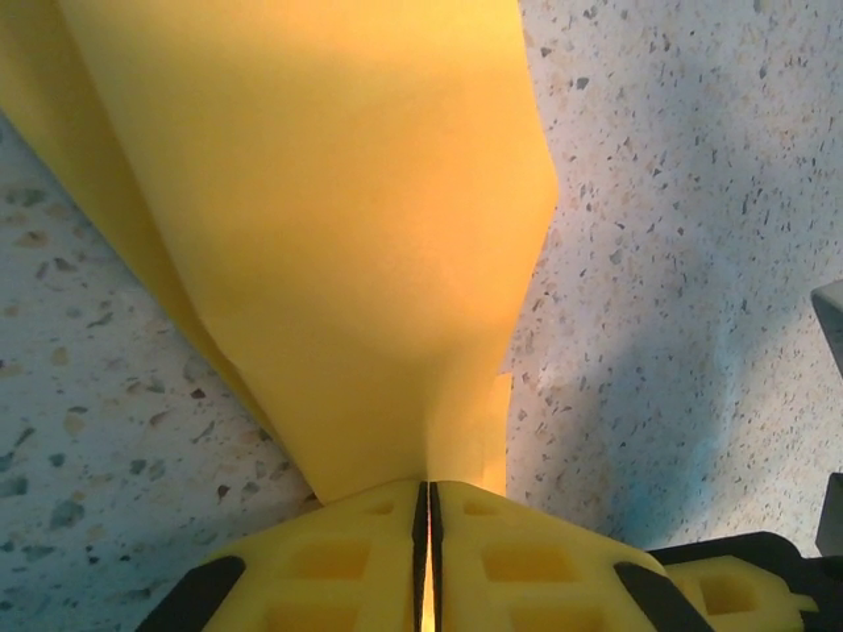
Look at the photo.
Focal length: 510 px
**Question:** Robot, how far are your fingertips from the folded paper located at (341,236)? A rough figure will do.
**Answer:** around 2 in

